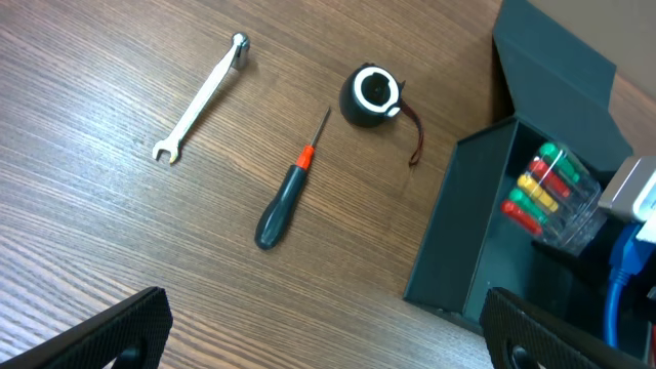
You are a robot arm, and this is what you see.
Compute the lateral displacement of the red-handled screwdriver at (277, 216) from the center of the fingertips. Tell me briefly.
Maybe 42 mm left.
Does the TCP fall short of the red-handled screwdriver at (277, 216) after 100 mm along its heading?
Yes.
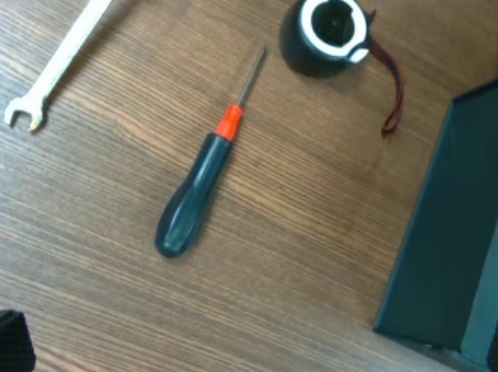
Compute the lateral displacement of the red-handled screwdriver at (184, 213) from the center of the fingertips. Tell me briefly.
Maybe 45 mm left.
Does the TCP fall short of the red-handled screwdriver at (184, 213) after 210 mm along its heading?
No.
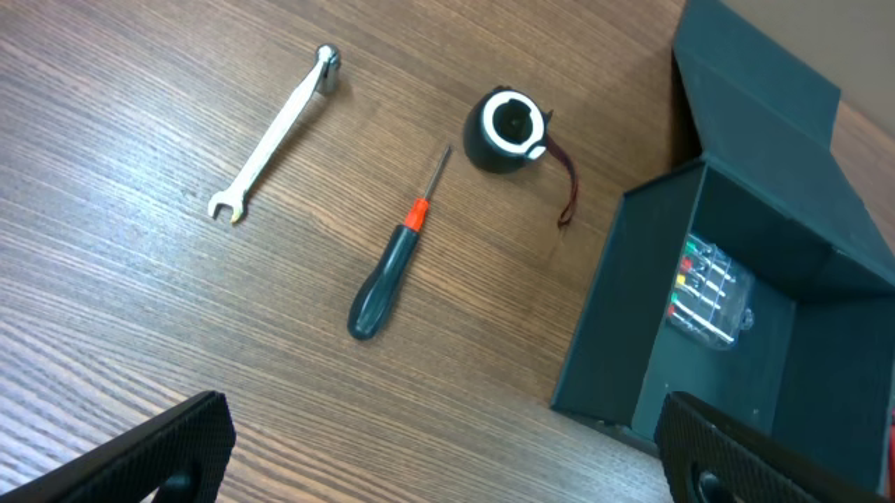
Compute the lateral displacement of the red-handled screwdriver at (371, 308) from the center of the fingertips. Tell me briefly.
Maybe 46 mm left.
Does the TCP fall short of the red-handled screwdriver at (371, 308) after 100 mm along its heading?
Yes.
